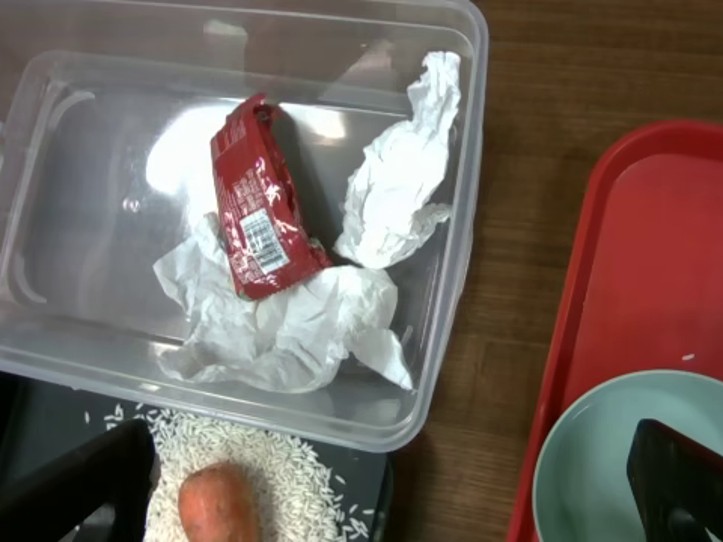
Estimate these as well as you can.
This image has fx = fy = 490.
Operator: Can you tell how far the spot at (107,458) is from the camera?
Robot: 8.3 cm
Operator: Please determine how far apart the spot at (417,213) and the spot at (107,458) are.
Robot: 19.1 cm
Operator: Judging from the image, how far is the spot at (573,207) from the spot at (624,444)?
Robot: 13.4 cm
